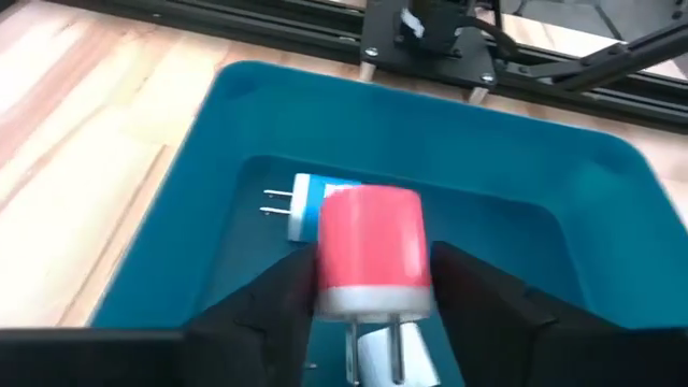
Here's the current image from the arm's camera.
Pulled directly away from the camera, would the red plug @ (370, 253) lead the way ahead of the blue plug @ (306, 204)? no
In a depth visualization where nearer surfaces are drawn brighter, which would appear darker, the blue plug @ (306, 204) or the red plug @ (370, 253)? the blue plug
